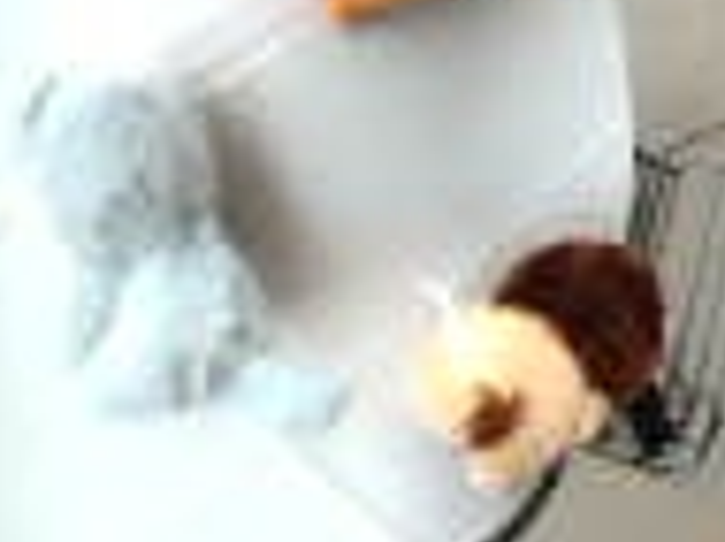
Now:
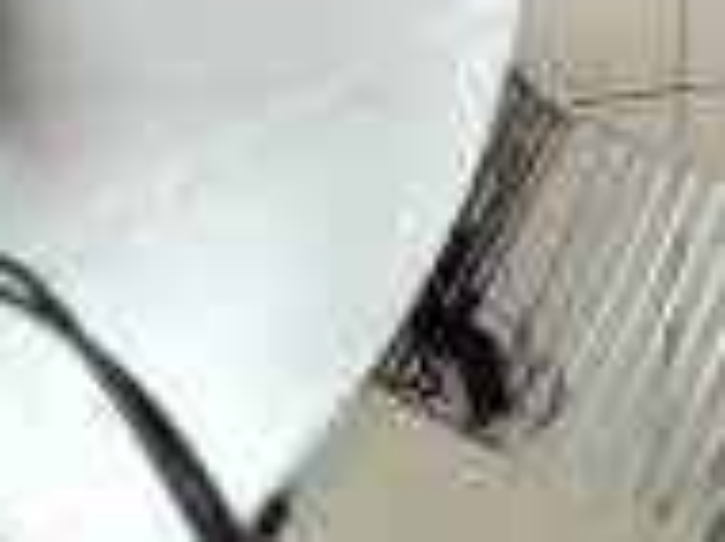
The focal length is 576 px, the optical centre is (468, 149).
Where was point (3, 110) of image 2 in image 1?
[302, 293]
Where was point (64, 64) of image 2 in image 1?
[338, 255]
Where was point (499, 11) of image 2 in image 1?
[616, 139]
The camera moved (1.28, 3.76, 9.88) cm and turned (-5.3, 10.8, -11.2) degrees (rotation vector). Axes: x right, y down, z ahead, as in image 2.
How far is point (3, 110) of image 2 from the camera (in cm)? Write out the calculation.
In image 1: (302, 293)
Lens distortion: too large to triangulate
Estimated depth ≈ 15.9 cm
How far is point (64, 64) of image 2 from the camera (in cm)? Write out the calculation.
In image 1: (338, 255)
Lens distortion: too large to triangulate
Estimated depth ≈ 16.9 cm
